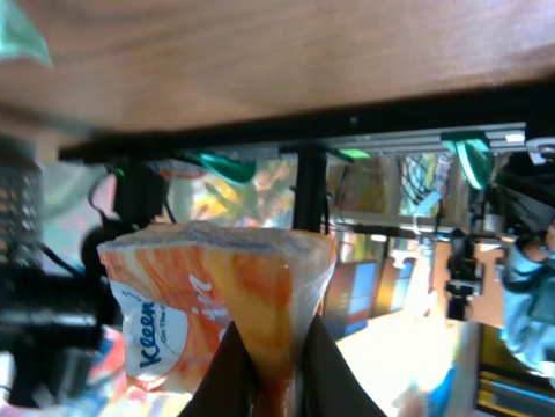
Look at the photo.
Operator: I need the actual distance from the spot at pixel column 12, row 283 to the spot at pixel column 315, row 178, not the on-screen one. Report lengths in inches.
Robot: 10.9 inches
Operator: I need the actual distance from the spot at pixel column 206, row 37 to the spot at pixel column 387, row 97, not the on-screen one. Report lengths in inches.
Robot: 4.3 inches
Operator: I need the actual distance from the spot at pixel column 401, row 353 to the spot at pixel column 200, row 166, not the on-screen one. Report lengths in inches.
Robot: 61.3 inches
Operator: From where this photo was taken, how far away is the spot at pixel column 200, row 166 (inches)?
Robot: 15.2 inches
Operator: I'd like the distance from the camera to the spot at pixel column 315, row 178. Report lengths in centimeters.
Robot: 29.8 centimeters
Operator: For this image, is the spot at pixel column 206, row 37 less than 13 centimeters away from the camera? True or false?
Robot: false
